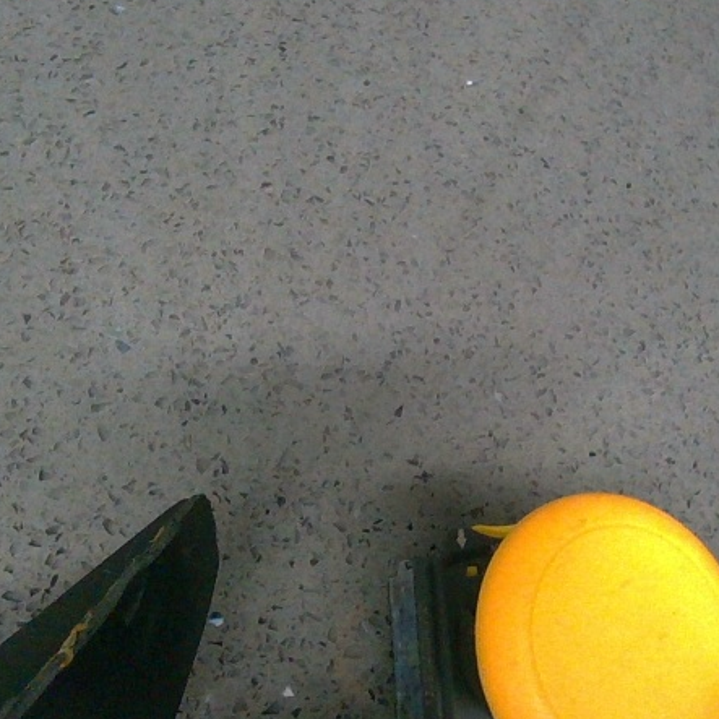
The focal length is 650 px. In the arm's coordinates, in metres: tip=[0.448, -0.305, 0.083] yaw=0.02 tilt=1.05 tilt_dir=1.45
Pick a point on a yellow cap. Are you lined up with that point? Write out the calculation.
Yellow cap: pixel (614, 637)
Where the gripper would land, going straight down: (377, 583)
Error right in the picture: about 0.011 m
Error up in the picture: about -0.021 m
Picture right, in the arm's axes = (cos(yaw), sin(yaw)) = (cos(0.02), sin(0.02)) = (1.000, 0.020)
Picture up, in the arm's axes = (-sin(yaw), cos(yaw)) = (-0.020, 1.000)
Move = error right * picture right + error up * picture up = 0.011 * (1.000, 0.020) + (-0.021) * (-0.020, 1.000) = (0.011, -0.021) m
Goal = tip + move = (0.448, -0.305) + (0.011, -0.021) = (0.459, -0.326) m
Length of the move = sqrt(0.011^2 + (-0.021)^2) = 0.024 m
Lined up (within 0.02 m)? 0.024 >= 0.02, so no
